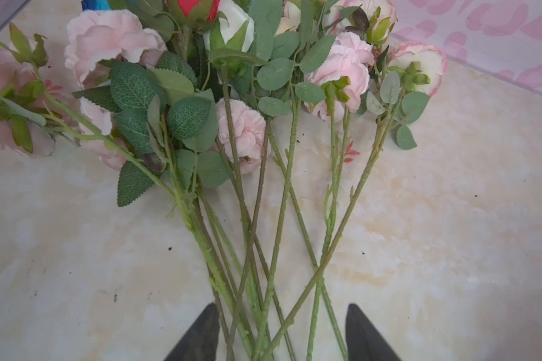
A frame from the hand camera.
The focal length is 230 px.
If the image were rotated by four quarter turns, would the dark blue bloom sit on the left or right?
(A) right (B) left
(B)
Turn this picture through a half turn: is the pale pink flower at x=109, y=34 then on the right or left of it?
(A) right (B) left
(A)
